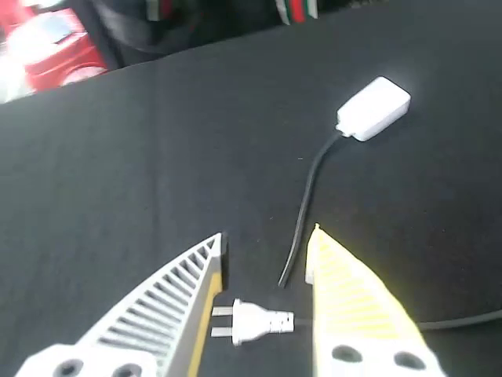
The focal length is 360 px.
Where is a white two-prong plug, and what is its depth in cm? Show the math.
Location: (251, 321)
Endpoints: (248, 340), (256, 305)
Apparent span = √((256 − 248)² + (340 − 305)²) = 36 px
True span ≈ 2.2 cm
Depth = focal length × true span / apparent span = 360 × 2.2 / 36 = 22.0 cm
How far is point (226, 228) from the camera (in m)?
0.267
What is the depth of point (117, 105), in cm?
35.1
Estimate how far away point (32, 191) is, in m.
0.322
